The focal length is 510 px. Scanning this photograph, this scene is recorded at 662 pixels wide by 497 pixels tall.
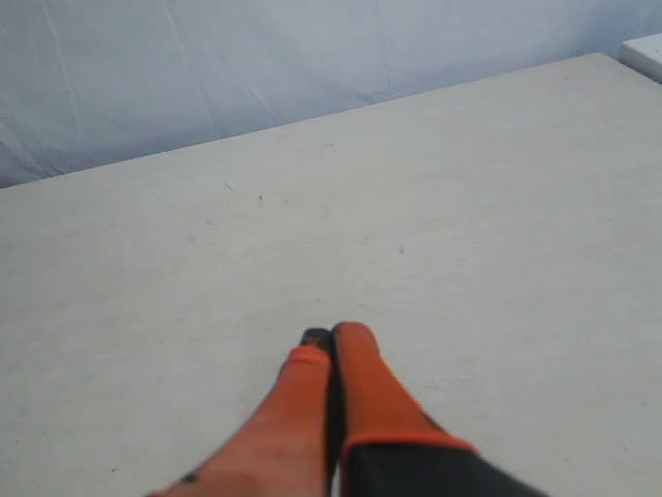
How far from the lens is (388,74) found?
0.66m

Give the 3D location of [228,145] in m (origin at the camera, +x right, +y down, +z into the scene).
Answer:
(-0.129, -0.101, 0.649)

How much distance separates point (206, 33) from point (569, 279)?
0.47m

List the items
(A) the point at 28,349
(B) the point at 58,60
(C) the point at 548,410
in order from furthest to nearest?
1. (B) the point at 58,60
2. (A) the point at 28,349
3. (C) the point at 548,410

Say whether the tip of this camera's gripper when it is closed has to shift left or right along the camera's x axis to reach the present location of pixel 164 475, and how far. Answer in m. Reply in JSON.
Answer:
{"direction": "left", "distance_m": 0.098}

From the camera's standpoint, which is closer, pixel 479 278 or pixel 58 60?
pixel 479 278

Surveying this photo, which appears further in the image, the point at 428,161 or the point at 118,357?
the point at 428,161

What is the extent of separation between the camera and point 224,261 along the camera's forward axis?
1.504 feet

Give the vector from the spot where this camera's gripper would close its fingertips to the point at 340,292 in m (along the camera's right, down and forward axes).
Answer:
(0.007, 0.019, 0.280)

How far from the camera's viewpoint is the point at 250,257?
0.46 meters

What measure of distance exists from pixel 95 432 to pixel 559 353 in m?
0.30

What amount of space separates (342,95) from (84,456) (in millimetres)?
499

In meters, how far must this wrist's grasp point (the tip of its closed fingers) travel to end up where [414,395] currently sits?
0.21

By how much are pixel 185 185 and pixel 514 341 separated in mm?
396

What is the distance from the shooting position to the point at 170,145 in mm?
691

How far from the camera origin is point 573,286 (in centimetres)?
36.6

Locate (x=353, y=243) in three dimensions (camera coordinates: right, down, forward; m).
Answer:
(0.021, 0.016, 0.446)

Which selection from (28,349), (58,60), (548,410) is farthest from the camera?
(58,60)

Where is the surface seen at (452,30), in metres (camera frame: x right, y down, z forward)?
(0.151, -0.239, 0.630)

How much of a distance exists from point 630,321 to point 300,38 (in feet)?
1.51

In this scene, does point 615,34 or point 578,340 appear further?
point 615,34

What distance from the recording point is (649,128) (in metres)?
0.51

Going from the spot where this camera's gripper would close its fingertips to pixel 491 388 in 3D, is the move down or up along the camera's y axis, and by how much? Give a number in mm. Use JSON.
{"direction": "down", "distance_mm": 65}

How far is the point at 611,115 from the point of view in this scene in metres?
0.55

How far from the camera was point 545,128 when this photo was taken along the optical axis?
547 millimetres

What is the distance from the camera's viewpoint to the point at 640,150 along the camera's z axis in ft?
1.59

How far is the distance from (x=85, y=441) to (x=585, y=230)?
394mm
